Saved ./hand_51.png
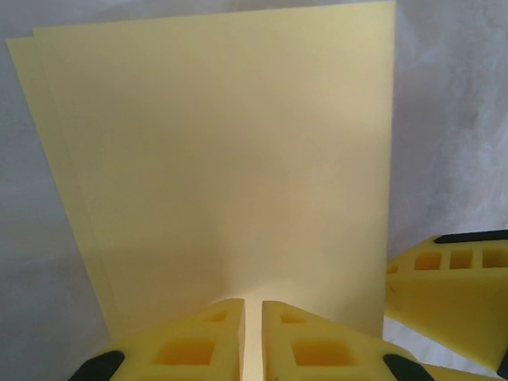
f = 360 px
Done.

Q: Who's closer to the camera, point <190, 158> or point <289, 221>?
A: point <190, 158>
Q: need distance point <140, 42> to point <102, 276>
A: 5.2 cm
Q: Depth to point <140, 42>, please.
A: 7.4 cm
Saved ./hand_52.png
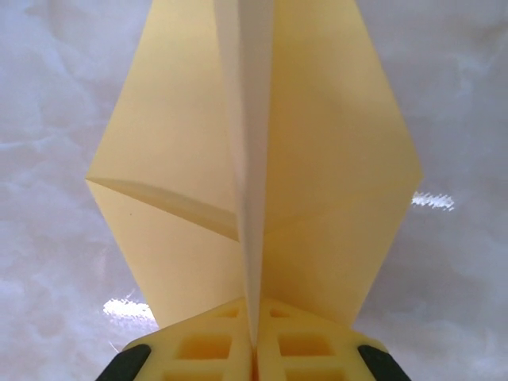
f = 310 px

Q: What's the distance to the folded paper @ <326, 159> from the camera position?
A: 9.6 cm
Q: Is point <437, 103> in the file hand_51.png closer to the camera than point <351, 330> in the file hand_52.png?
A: no
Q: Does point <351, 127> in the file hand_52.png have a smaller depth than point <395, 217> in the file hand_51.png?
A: yes
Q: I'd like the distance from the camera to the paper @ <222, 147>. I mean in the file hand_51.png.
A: 9.3 cm
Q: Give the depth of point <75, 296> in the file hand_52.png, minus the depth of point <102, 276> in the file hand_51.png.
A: 3.3 cm
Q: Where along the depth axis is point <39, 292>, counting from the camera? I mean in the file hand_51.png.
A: 7.2 cm
